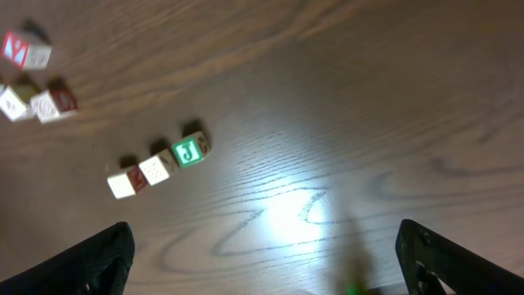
The whitish block located at (53, 105) vs. the green block located at (186, 150): which is farther from the gripper fingertips? whitish block
Tell me the name of whichever is closer to the gripper's fingertips, the nearly plain white wooden cube located at (159, 166) or the red-faced cube located at (26, 52). nearly plain white wooden cube
